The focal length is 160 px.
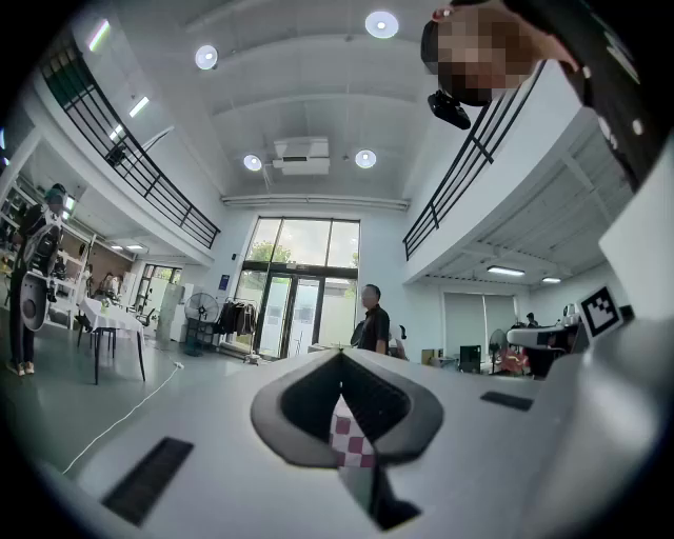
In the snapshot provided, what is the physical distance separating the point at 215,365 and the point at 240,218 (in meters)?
4.508

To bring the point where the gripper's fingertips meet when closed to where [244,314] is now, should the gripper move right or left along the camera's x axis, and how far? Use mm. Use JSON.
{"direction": "left", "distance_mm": 2276}

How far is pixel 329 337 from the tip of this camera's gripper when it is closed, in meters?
4.091

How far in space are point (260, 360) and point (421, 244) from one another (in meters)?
4.838

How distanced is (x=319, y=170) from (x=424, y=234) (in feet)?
10.720

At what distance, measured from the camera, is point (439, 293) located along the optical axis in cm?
386.2

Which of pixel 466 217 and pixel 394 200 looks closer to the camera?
pixel 466 217

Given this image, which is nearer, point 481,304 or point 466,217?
point 466,217

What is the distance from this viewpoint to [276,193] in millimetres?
4852

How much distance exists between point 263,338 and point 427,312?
433.8 centimetres

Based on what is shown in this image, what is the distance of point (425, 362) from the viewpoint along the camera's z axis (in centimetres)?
325.9

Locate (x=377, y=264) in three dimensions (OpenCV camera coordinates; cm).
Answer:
(107.6, -16.2, 419.3)

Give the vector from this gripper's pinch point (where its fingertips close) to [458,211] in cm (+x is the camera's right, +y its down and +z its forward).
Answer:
(184.1, -96.8, 189.2)

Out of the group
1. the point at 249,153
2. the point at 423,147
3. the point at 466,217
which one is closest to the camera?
the point at 466,217

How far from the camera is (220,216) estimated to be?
4.659 meters

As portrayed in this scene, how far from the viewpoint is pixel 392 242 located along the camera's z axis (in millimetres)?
4396

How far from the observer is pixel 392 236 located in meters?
4.468

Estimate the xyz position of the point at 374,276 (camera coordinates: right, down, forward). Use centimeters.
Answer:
(96.4, 14.6, 408.6)

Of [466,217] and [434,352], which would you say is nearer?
[466,217]

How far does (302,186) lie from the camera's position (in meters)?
4.919

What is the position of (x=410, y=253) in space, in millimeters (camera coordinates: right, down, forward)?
(1944, -472, 4023)

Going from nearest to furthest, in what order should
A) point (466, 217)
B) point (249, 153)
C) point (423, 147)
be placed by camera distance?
point (466, 217), point (423, 147), point (249, 153)

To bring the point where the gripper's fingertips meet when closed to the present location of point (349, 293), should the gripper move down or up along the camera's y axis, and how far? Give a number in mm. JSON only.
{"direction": "down", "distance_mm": 551}

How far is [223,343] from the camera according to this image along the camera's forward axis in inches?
139.00

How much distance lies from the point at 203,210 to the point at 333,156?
430.0 centimetres

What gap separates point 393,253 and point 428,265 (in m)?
1.535

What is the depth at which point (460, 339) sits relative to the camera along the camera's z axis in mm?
3525
